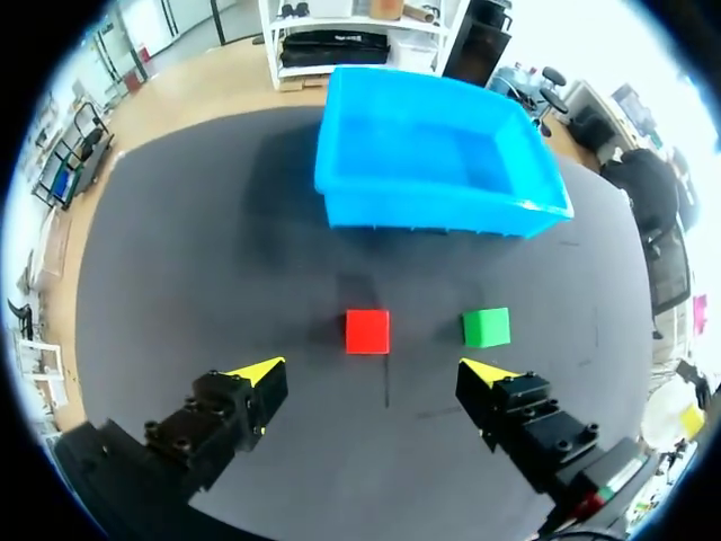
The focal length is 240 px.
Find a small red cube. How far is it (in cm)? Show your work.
Position in the image: (368, 331)
Endpoints: (345, 332), (390, 332)
Span in pixels = 390 - 345 = 45 px
Physical span ~ 3.1 cm
Depth = focal length * physical span / span in pixels = 240 * 3.1 / 45 = 16.5 cm
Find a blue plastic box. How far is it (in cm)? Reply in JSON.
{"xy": [428, 210], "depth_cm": 17.2}
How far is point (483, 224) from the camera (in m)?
0.197
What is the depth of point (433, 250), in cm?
20.7
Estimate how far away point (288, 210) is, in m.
0.205
